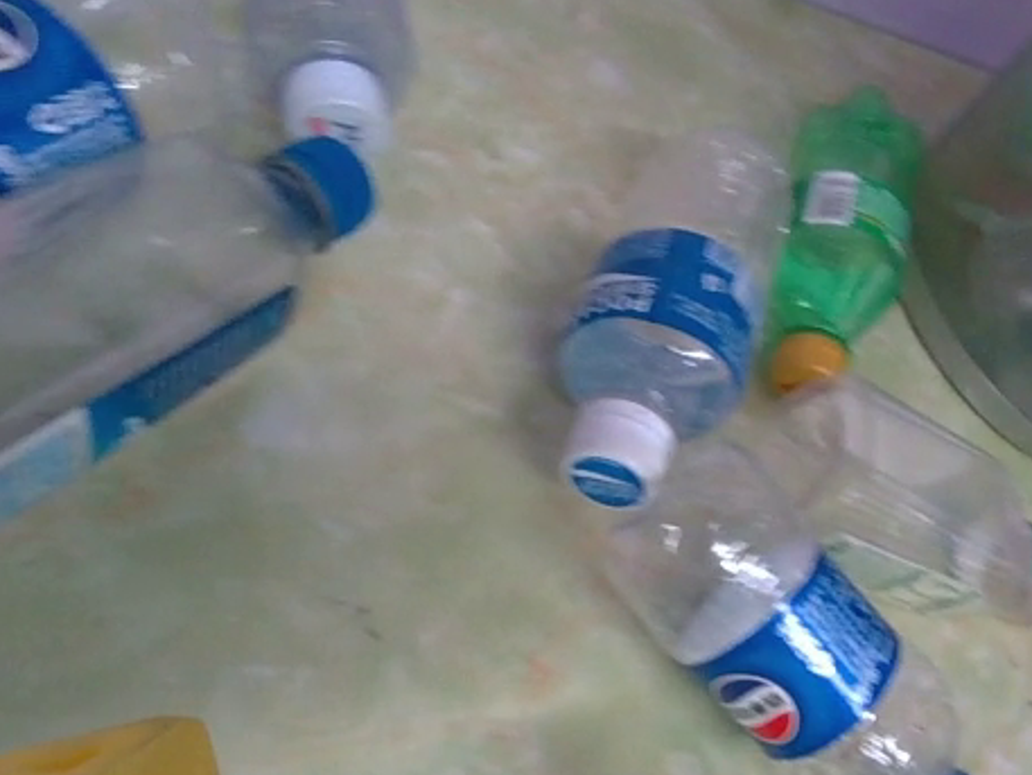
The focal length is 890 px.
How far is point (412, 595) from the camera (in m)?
0.257
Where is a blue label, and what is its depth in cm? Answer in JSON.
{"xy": [16, 84], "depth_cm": 20.6}
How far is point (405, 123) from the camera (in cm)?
34.1
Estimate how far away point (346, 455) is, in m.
0.267
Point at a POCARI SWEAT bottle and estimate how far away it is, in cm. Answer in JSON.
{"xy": [658, 342], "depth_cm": 27.6}
